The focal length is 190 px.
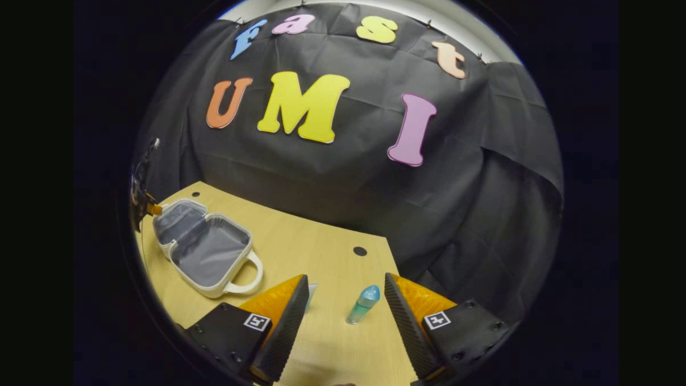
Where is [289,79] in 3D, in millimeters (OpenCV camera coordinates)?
(-231, -547, 595)

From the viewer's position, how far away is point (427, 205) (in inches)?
30.93

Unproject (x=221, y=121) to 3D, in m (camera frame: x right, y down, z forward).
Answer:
(-0.608, -0.409, 0.677)

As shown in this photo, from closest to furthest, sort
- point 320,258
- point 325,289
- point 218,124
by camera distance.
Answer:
point 325,289 → point 320,258 → point 218,124

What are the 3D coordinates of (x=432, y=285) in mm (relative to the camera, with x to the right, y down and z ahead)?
(567, 671, 899)

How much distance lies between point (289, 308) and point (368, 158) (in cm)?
67.7

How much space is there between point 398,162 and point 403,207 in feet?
0.777

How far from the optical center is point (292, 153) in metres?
0.699

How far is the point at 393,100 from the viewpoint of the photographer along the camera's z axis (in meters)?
0.621

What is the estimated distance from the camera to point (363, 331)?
31.5 cm

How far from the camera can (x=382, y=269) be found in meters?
0.600

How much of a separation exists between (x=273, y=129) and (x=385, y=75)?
54.0 cm

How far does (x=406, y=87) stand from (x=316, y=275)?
2.859 ft

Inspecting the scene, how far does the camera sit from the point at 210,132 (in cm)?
69.4

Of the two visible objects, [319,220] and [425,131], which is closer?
[425,131]

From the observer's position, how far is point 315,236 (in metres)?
0.696

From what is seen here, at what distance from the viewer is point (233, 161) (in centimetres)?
73.9

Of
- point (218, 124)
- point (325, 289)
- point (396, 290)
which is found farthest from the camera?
point (218, 124)

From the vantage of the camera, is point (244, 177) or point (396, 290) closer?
point (396, 290)

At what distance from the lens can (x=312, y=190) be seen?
764mm

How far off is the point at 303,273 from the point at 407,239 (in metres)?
0.591

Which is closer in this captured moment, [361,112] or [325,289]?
[325,289]

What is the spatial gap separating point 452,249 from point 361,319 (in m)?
0.783
